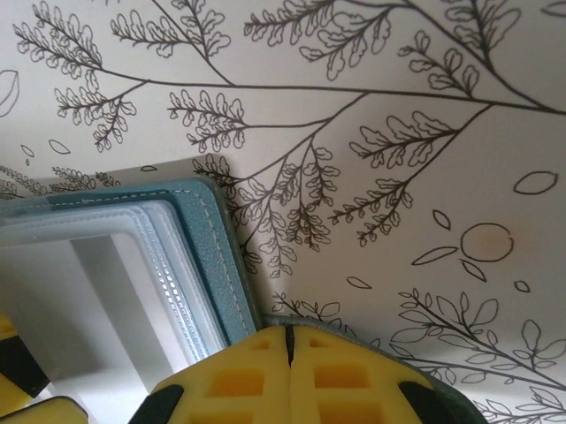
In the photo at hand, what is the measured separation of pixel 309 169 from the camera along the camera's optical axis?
0.072 m

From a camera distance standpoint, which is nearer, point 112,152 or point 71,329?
point 112,152

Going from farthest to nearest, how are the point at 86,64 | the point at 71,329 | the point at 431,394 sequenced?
1. the point at 71,329
2. the point at 86,64
3. the point at 431,394

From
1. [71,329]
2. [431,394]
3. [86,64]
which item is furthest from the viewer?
[71,329]

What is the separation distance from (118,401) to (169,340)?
0.044 metres

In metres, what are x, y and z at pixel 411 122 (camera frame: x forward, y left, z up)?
(0.062, -0.023, 0.016)

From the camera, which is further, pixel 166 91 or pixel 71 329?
pixel 71 329

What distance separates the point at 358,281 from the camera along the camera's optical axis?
3.14 inches

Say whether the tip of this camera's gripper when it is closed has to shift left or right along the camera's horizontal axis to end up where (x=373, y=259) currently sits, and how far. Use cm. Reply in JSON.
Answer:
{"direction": "right", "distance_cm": 1.8}

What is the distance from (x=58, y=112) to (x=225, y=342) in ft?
0.245

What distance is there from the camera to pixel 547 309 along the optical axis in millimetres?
68

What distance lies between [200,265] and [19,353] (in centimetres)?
8.0

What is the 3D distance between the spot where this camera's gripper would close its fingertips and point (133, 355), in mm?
51

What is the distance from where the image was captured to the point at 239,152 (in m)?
0.076

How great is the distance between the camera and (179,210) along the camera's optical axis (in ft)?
0.267

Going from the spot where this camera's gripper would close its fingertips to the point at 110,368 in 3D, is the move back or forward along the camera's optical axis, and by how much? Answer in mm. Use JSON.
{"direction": "forward", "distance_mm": 19}

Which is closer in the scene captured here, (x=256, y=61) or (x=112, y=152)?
(x=256, y=61)

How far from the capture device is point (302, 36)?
0.203ft

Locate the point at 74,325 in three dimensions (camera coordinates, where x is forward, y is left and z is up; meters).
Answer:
(0.107, 0.066, -0.036)

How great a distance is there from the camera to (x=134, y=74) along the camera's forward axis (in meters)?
0.076

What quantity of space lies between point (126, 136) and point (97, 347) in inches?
2.76

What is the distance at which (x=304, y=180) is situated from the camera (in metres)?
0.074

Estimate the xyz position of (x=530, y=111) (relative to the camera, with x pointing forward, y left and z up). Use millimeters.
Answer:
(55, -40, 16)

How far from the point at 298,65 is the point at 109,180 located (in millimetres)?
61

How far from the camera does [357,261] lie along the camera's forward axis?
3.06 inches

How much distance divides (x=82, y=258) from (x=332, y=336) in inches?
2.78

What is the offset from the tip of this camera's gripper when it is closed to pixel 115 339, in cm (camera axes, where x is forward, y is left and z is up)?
(1.2, 5.4, -0.4)
